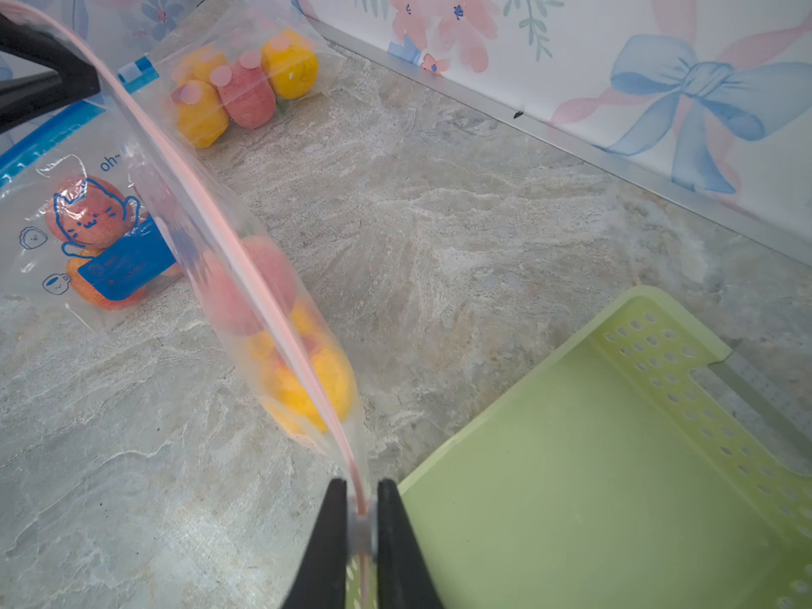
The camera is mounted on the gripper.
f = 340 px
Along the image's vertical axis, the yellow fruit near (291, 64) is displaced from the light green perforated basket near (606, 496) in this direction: up.
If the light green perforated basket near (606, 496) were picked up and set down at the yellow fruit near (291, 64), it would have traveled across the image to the left.
